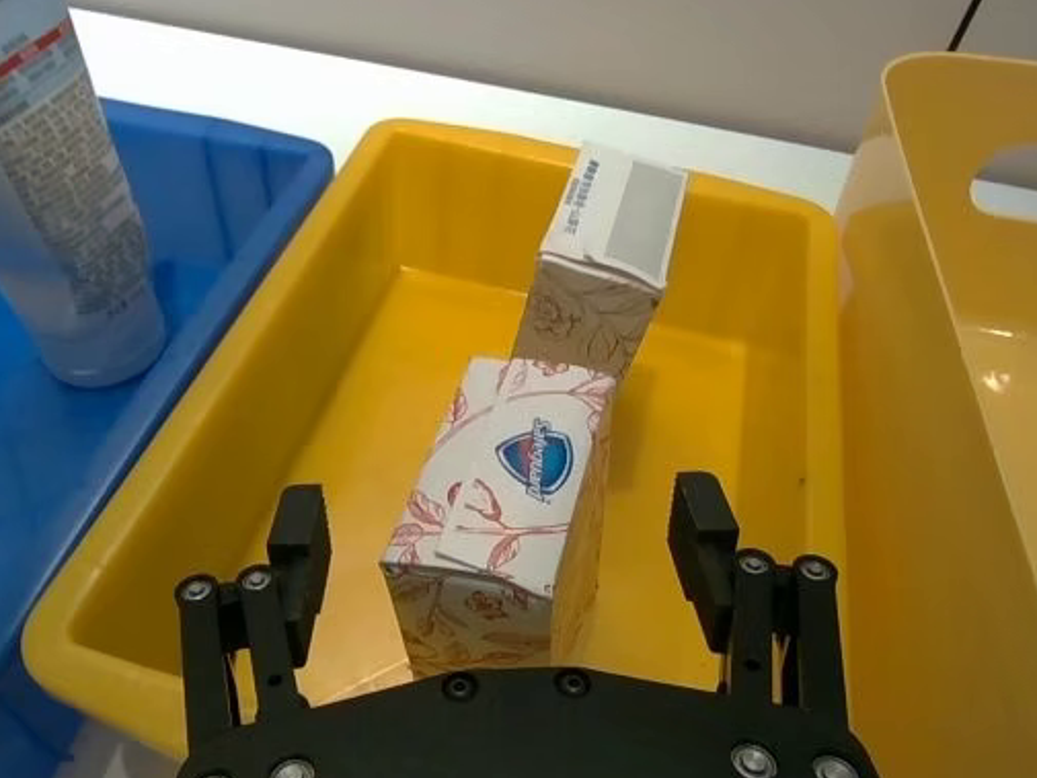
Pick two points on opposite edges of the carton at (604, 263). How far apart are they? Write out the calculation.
True size ≈ 3.2 cm
Opposite edges: (541, 246), (664, 280)
Size in pixels = √((664 − 541)² + (280 − 246)²) = 128 px
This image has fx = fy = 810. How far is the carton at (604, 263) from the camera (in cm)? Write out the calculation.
Distance from the camera = focal length × true size / size in pixels = 810 × 3.2 / 128 = 20.2 cm
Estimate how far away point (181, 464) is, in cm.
20.1
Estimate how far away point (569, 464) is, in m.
0.154
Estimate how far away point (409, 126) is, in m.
0.295
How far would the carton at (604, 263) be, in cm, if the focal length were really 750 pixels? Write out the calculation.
Distance from the camera = focal length × true size / size in pixels = 750 × 3.2 / 128 = 18.8 cm
